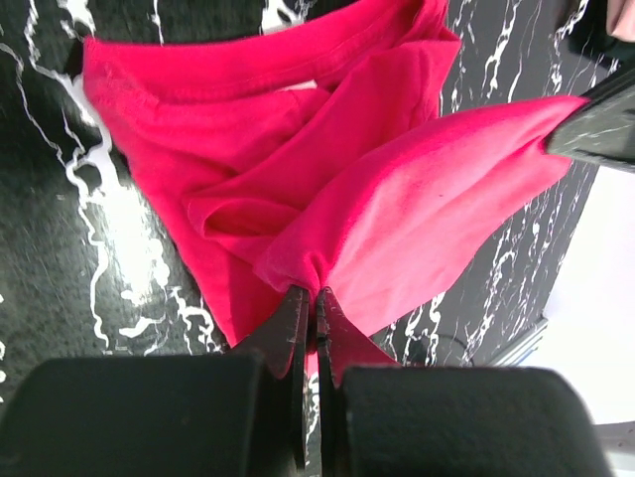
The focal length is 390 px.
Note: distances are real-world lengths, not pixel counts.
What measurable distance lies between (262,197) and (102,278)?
9.0 centimetres

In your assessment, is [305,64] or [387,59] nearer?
[305,64]

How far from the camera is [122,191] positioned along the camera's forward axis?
0.597 feet

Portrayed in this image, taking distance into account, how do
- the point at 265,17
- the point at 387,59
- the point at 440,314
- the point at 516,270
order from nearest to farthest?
the point at 265,17 < the point at 387,59 < the point at 440,314 < the point at 516,270

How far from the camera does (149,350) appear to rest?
0.740ft

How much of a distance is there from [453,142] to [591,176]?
58.6 centimetres

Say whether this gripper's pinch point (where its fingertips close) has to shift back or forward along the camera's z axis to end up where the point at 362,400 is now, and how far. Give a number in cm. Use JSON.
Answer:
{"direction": "back", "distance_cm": 11.5}

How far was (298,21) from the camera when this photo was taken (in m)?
0.20

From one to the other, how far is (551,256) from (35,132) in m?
0.70

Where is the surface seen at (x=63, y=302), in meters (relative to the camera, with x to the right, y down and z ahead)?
(-0.124, 0.029, 0.185)

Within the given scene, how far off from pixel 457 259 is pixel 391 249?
6.7 centimetres

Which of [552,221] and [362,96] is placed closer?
[362,96]

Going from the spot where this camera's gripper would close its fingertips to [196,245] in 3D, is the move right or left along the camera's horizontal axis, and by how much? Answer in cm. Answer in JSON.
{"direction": "left", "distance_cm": 6.3}

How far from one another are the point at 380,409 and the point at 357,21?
23.8 centimetres

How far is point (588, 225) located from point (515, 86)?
1.436ft

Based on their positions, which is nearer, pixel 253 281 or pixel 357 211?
pixel 357 211

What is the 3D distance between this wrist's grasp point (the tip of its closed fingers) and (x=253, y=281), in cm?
7.6

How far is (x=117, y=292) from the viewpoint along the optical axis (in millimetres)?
200

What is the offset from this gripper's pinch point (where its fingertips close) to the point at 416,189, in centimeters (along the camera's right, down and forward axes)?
(4.4, -4.2, 1.6)

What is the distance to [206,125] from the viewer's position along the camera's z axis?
0.18 m

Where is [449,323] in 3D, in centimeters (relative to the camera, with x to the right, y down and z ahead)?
(16.5, 10.2, 48.5)

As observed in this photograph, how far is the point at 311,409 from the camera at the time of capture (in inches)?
3.70

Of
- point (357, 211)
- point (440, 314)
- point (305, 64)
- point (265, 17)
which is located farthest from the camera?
point (440, 314)

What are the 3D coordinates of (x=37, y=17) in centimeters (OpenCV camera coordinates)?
(-10.3, -8.2, 14.0)

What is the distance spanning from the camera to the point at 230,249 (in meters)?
0.21

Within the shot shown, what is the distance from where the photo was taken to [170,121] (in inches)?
6.74

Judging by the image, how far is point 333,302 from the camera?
11.8 cm
